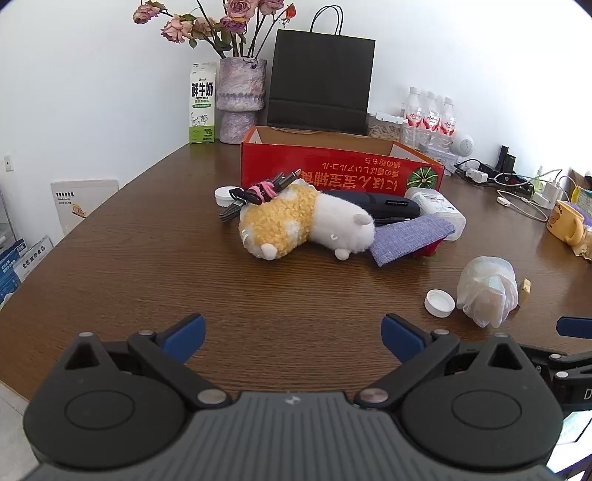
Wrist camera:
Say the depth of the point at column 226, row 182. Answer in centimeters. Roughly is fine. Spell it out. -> forty-five centimetres
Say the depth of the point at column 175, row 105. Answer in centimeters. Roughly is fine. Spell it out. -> seventy-three centimetres
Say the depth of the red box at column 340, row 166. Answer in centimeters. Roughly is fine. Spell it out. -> thirty-nine centimetres
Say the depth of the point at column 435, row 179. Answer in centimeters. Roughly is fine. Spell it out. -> forty-one centimetres
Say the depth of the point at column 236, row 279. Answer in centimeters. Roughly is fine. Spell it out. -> twenty-five centimetres
